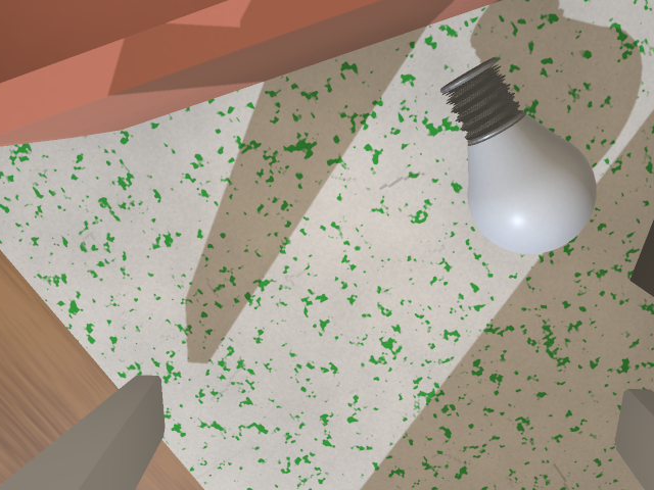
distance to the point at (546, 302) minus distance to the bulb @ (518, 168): 2.8 centimeters.
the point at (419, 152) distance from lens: 11.7 centimeters.
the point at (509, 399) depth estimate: 13.0 centimeters.
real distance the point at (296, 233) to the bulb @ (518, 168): 5.1 centimeters.
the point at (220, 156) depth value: 12.0 centimeters.
